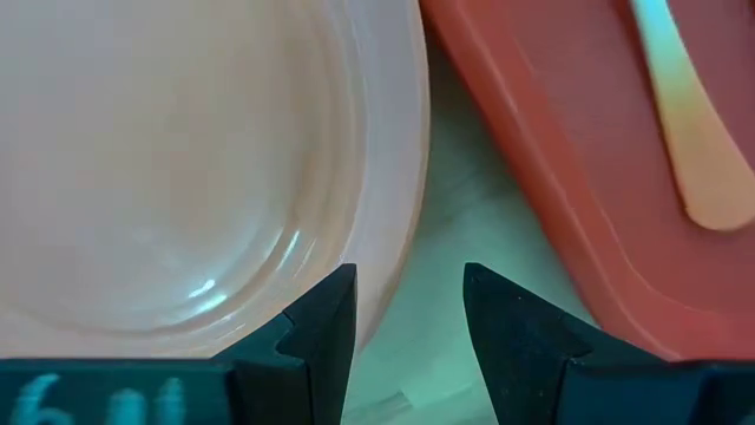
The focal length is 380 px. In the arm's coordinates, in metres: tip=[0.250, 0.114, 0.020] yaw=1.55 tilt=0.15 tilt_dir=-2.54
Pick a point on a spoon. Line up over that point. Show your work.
Spoon: pixel (714, 176)
Where the gripper would land: (415, 246)
Gap right in the picture ≈ 0.096 m
Gap up in the picture ≈ 0.027 m
Picture right, in the arm's axes = (cos(yaw), sin(yaw)) = (cos(1.55), sin(1.55)) = (0.021, 1.000)
Picture up, in the arm's axes = (-sin(yaw), cos(yaw)) = (-1.000, 0.021)
Move = gap right * picture right + gap up * picture up = 0.096 * (0.021, 1.000) + 0.027 * (-1.000, 0.021) = (-0.025, 0.097) m
Goal = tip + move = (0.250, 0.114) + (-0.025, 0.097) = (0.225, 0.211) m
Length of the move = sqrt((-0.025)^2 + 0.097^2) = 0.100 m
Already lined up (within 0.02 m)? 0.100 >= 0.02, so no
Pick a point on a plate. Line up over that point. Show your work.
Plate: pixel (214, 124)
Where the gripper would land: (415, 246)
Gap right in the picture ≈ -0.072 m
Gap up in the picture ≈ 0.045 m
Picture right, in the arm's axes = (cos(yaw), sin(yaw)) = (cos(1.55), sin(1.55)) = (0.021, 1.000)
Picture up, in the arm's axes = (-sin(yaw), cos(yaw)) = (-1.000, 0.021)
Move = gap right * picture right + gap up * picture up = -0.072 * (0.021, 1.000) + 0.045 * (-1.000, 0.021) = (-0.047, -0.071) m
Goal = tip + move = (0.250, 0.114) + (-0.047, -0.071) = (0.203, 0.043) m
Length of the move = sqrt((-0.047)^2 + (-0.071)^2) = 0.085 m
Already lined up (within 0.02 m)? 0.085 >= 0.02, so no
